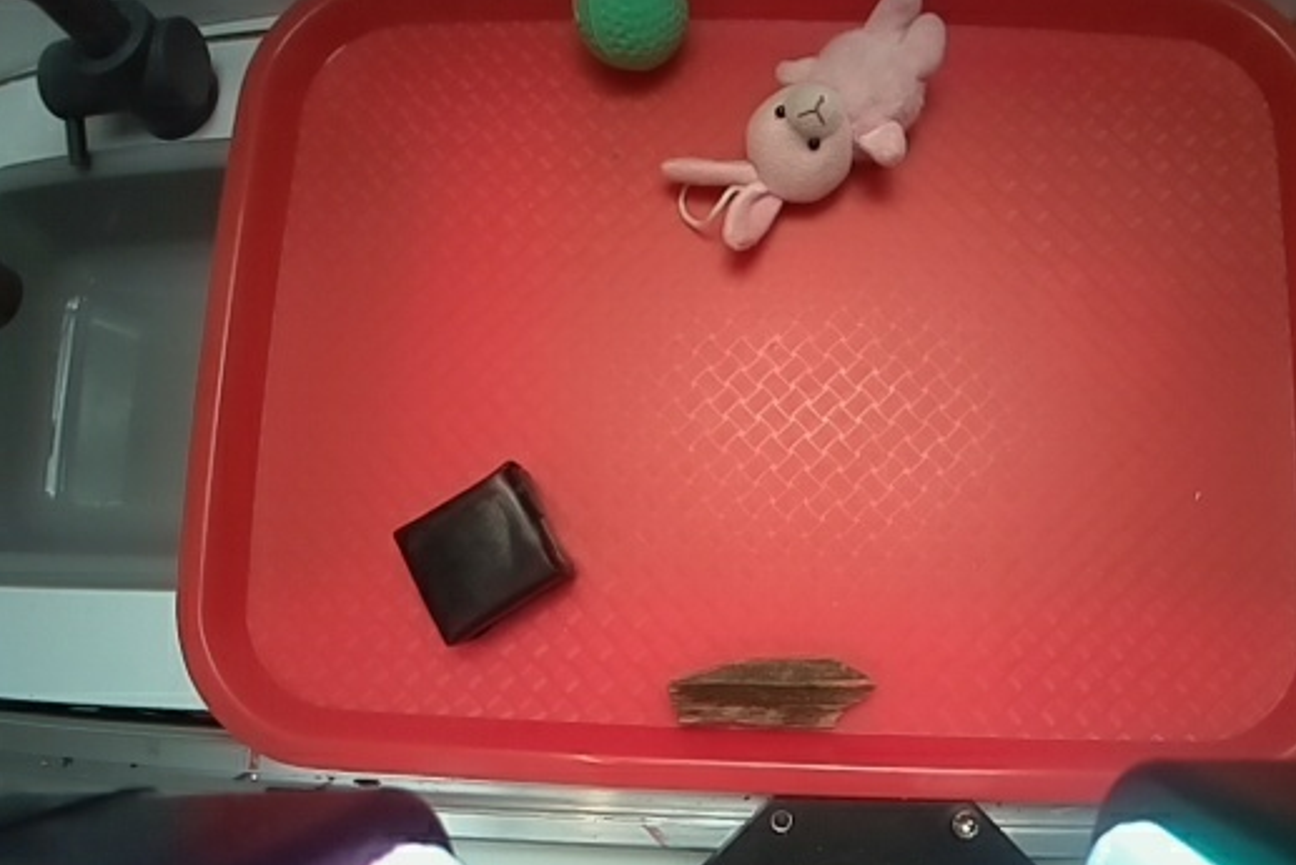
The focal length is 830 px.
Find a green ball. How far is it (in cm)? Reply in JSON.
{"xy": [630, 3], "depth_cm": 29.2}
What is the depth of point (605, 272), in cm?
30.5
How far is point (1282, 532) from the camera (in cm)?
29.1
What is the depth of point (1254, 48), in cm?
30.2
